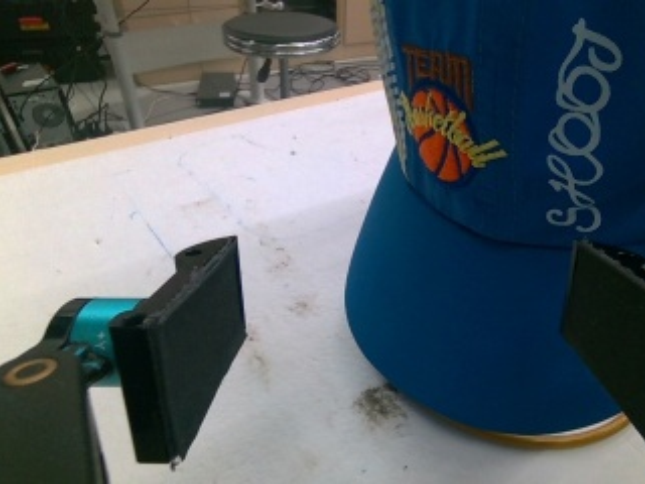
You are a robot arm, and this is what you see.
(1) Compared with the point at [240, 305], is the point at [21, 51] farther from the camera? Return JSON.
Solution: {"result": true}
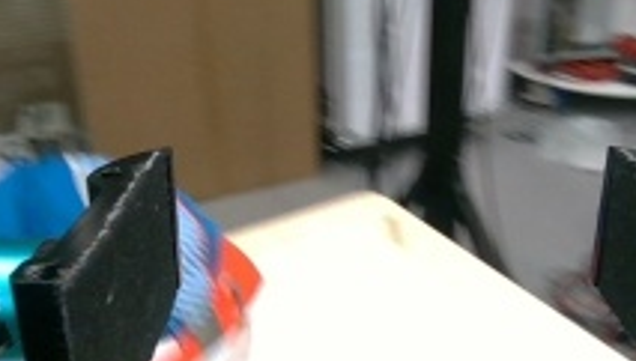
(2) Compared with the point at [518, 64], is the point at [404, 147] farther from the camera? Return JSON.
Solution: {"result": false}
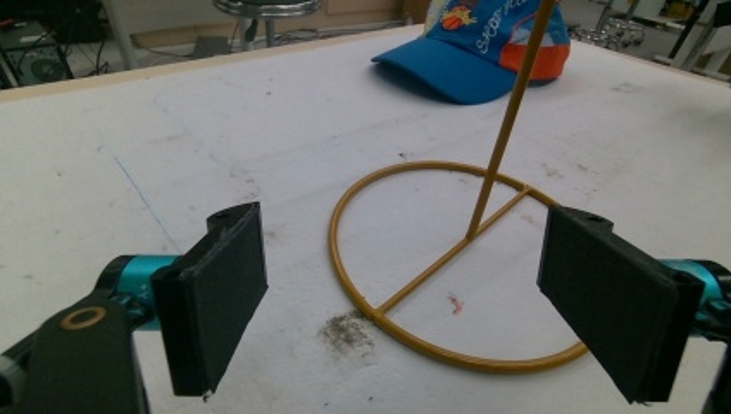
(3) Compared with the point at [280, 130], is the point at [97, 37] farther from the camera? Return JSON.
Solution: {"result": true}
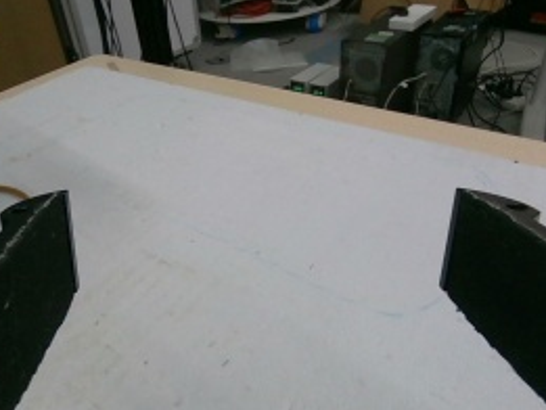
(4) Compared with the point at [408, 65], is the point at [74, 145] farther from the camera? Return JSON.
Solution: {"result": false}
